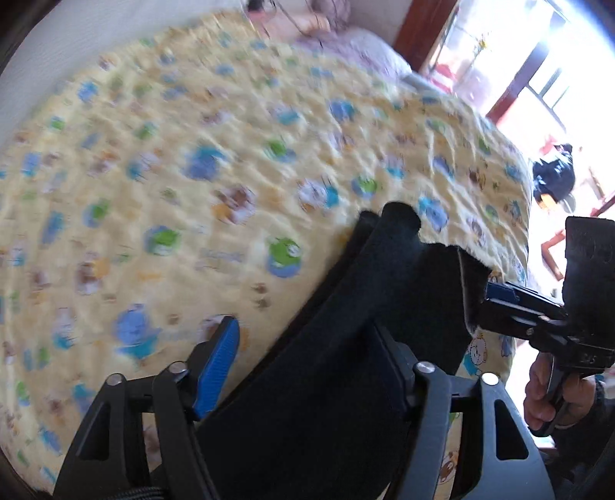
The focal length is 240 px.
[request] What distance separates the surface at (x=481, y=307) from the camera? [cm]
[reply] 11.4 centimeters
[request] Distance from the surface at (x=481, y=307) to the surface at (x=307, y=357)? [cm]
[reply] 11.1 centimeters
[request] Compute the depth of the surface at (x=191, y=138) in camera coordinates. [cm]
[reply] 17.1 centimeters
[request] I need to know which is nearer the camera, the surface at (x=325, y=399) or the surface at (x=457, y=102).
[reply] the surface at (x=325, y=399)
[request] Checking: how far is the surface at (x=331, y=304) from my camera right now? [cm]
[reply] 12.7 centimeters
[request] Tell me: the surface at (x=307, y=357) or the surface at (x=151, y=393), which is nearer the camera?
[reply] the surface at (x=151, y=393)
